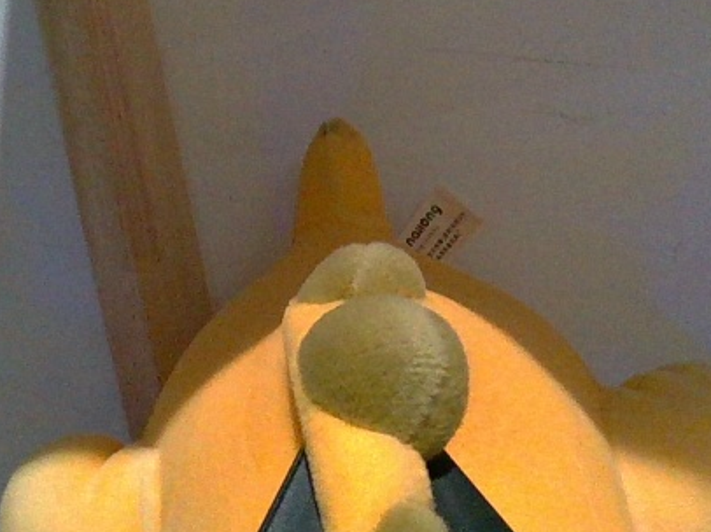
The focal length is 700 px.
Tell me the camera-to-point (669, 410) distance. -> 17.4 centimetres
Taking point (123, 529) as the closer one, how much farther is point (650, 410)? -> 3.8 centimetres
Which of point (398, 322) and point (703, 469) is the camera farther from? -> Point (703, 469)
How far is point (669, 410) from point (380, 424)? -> 12.1 centimetres
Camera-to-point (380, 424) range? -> 7.9 centimetres
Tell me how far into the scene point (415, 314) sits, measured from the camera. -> 8.4 centimetres
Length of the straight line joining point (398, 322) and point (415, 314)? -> 0.3 centimetres
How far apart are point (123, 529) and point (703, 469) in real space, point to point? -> 12.5 centimetres
